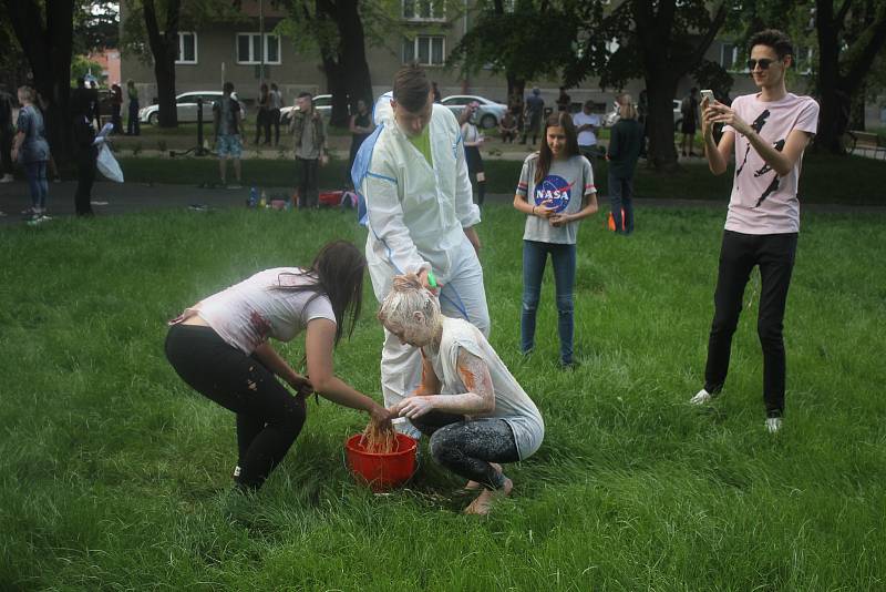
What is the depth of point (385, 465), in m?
4.81
